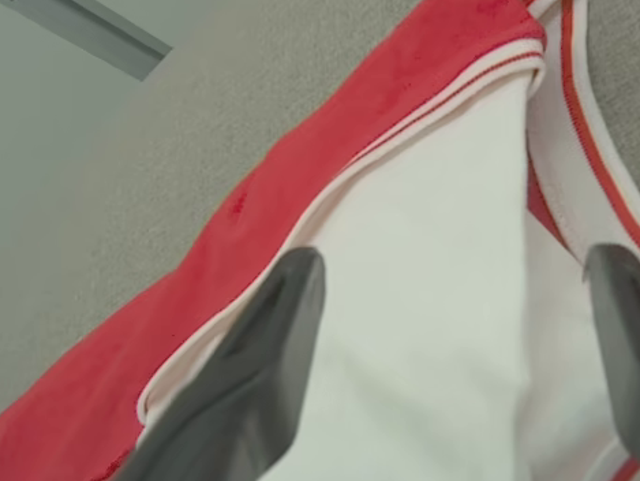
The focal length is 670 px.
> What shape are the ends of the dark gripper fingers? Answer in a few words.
Blunt and rounded
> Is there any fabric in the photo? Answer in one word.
Yes
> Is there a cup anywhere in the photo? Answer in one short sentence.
No, there is no cup in view.
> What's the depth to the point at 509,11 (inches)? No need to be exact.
7
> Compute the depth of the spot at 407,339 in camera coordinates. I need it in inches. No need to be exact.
6
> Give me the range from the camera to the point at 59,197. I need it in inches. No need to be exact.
22
